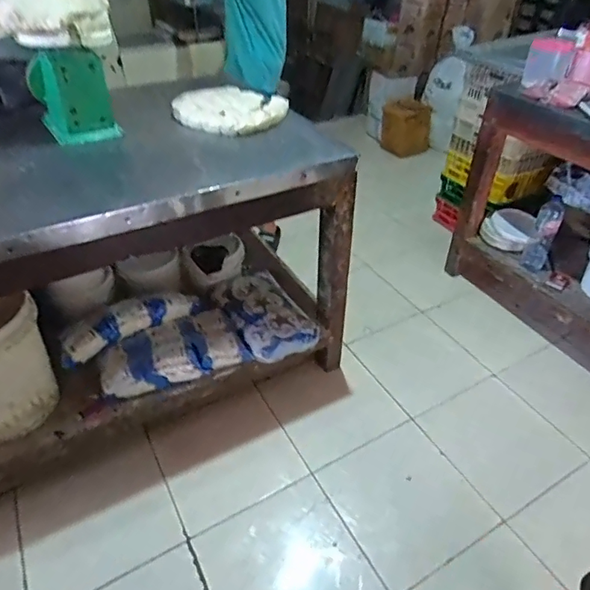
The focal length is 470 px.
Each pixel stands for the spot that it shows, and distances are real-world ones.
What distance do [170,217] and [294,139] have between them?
46.0 centimetres

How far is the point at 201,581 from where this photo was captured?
1.225 metres

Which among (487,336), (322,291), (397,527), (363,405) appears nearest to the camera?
(397,527)

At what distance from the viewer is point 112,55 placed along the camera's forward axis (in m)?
2.290

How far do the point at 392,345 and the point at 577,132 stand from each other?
1.042 m

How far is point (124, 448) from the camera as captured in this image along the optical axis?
1501 mm

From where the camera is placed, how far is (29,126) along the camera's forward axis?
164.4 cm

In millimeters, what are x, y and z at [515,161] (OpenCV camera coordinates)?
(966, -587, 2068)

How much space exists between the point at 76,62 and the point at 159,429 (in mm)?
1111

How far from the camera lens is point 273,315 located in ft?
5.041

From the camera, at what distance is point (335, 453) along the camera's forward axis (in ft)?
5.397

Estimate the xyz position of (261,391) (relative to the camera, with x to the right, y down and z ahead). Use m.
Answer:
(-0.122, 0.351, 1.728)

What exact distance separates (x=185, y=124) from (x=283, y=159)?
318mm

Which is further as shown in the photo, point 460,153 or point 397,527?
point 460,153

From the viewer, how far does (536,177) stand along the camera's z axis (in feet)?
7.044

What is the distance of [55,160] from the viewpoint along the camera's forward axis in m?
1.268

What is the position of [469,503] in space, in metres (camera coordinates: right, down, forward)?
(0.515, 0.617, 1.397)

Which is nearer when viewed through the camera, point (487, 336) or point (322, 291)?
point (322, 291)

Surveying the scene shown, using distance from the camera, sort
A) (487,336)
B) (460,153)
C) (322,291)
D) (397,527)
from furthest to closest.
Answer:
(460,153)
(487,336)
(322,291)
(397,527)

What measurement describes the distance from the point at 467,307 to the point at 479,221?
0.382 meters

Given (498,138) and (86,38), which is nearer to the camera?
(86,38)

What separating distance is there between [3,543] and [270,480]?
2.749 ft

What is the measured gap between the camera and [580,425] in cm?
160.8
